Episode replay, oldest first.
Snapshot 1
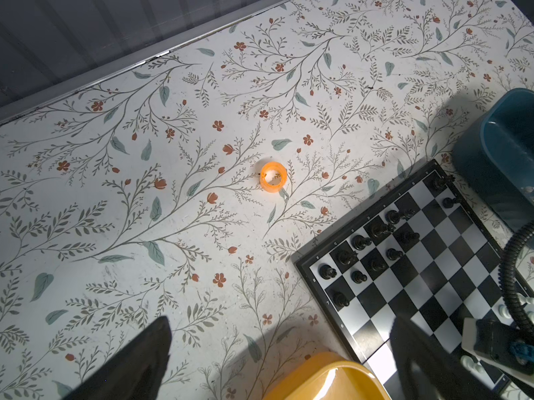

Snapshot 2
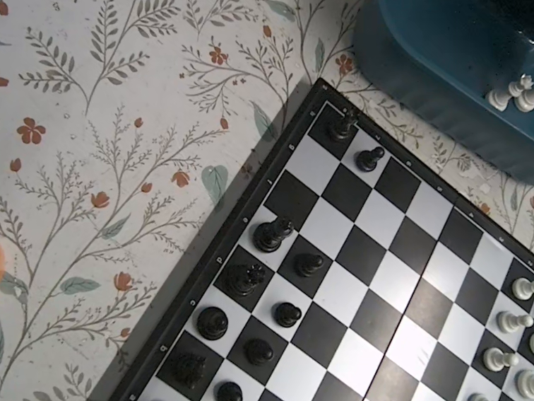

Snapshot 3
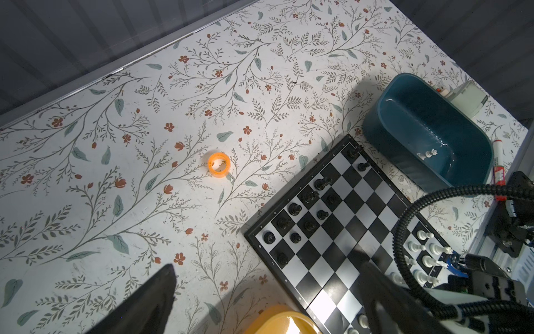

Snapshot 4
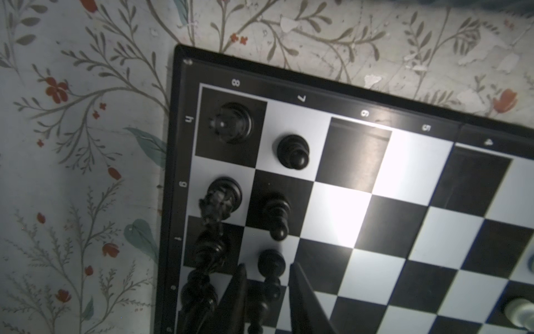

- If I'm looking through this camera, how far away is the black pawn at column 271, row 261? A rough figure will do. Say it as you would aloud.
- Ten centimetres.
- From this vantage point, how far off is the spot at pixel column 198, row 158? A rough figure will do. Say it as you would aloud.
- Ten centimetres.
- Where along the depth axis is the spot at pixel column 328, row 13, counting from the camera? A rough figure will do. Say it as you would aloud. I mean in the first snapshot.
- Forty-two centimetres.
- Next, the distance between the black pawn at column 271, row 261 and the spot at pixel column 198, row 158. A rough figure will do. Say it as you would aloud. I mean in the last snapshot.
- Seven centimetres.
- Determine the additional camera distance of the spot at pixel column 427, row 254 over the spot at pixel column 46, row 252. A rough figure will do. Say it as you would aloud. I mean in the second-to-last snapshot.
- Eight centimetres.
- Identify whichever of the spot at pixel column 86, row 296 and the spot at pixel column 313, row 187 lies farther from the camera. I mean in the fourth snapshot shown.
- The spot at pixel column 86, row 296.
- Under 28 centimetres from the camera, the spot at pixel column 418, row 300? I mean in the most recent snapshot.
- Yep.
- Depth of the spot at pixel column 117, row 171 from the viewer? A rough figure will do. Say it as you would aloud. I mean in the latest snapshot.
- Twelve centimetres.
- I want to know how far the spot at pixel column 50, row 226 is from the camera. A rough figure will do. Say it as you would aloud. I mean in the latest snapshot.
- Twelve centimetres.
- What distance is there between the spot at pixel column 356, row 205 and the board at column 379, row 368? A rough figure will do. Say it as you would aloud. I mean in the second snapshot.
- Eleven centimetres.
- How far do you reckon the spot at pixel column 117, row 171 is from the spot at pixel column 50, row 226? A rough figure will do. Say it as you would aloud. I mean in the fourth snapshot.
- Six centimetres.
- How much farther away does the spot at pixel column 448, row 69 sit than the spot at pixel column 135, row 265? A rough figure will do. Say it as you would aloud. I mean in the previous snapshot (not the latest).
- Twenty-four centimetres.
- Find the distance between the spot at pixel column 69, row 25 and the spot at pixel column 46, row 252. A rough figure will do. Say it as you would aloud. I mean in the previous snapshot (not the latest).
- Thirty-three centimetres.
